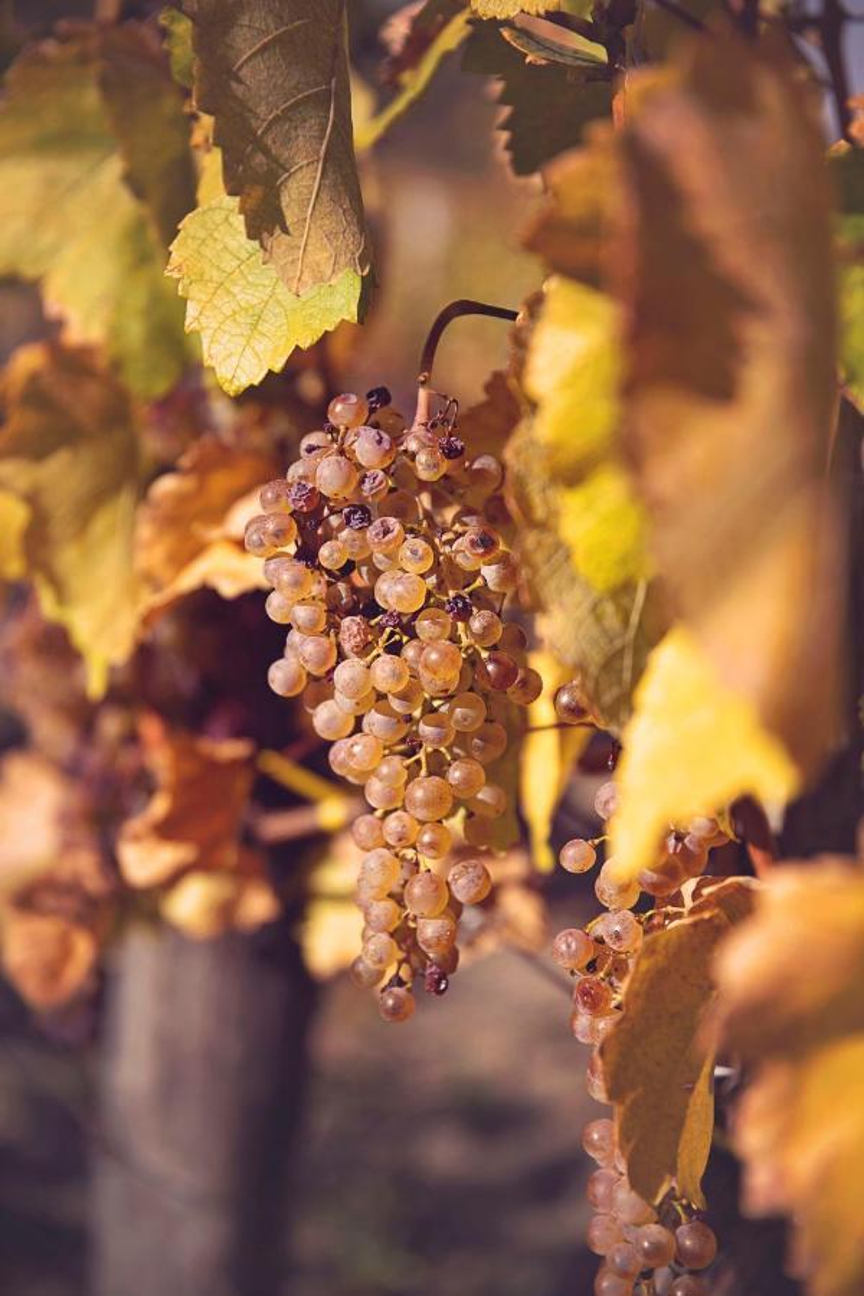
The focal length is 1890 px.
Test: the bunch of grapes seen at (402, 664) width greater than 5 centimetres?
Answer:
Yes
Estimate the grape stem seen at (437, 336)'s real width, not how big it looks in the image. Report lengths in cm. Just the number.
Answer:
0.4
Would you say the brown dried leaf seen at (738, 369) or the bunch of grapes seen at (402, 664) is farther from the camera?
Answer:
bunch of grapes
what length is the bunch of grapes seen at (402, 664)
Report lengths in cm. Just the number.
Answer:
17.1
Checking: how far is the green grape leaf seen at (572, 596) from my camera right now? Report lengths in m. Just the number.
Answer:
0.486
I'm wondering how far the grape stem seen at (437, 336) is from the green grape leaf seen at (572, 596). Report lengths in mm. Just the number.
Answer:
103
